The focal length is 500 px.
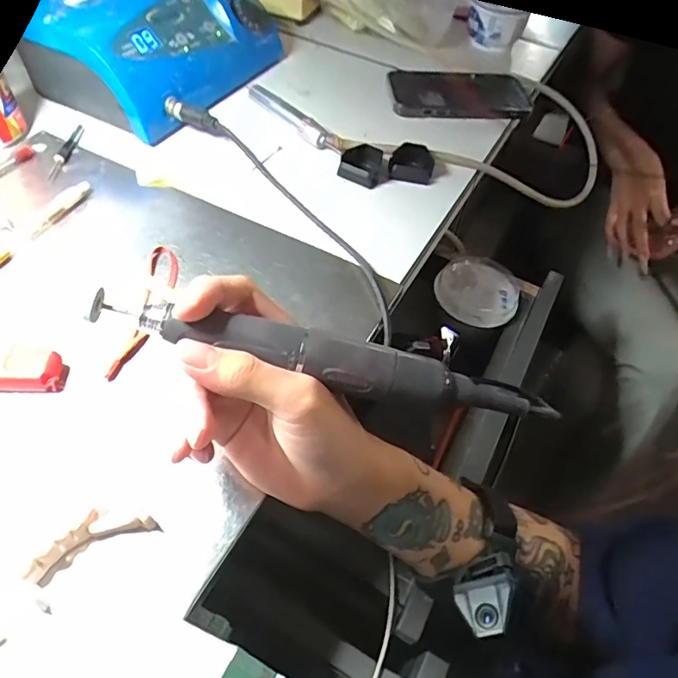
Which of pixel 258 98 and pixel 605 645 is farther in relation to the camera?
pixel 258 98

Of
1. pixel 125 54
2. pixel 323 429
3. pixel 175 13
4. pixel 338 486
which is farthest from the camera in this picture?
pixel 175 13

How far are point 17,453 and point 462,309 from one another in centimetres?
39.2

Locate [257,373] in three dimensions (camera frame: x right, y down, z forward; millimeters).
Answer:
(-34, 15, 210)

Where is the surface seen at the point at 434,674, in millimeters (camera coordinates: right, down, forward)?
(58, 204, 303)

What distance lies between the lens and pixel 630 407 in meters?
0.656

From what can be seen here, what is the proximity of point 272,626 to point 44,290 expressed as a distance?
0.273 meters

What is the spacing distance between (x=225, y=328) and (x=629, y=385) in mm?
609

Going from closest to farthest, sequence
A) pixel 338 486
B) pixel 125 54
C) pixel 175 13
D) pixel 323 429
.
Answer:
pixel 323 429
pixel 338 486
pixel 125 54
pixel 175 13

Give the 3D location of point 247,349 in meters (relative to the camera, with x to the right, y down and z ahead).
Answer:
(-0.040, 0.005, 0.219)

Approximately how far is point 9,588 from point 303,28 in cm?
68.4

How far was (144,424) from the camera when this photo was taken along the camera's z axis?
0.279 m

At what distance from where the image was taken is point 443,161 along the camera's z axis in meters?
0.468

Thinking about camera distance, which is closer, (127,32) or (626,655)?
(626,655)

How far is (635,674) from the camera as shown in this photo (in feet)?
0.886

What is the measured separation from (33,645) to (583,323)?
80.8cm

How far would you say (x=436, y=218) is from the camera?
0.510 meters

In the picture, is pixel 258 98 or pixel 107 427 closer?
pixel 107 427

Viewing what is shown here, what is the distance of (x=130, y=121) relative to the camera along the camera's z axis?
0.446 metres

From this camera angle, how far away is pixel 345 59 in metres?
0.642

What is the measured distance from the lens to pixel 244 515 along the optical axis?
0.260 meters

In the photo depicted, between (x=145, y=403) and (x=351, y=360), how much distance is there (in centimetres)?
13.1

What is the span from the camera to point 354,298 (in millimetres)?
354
